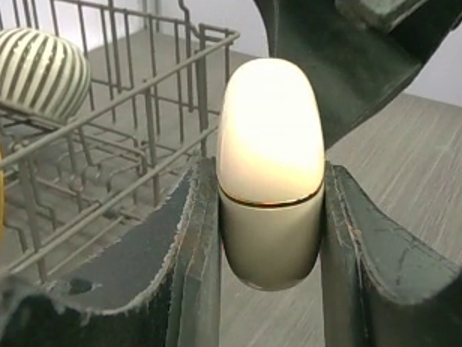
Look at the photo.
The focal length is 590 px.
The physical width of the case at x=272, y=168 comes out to 22mm.
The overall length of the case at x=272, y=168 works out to 50mm.
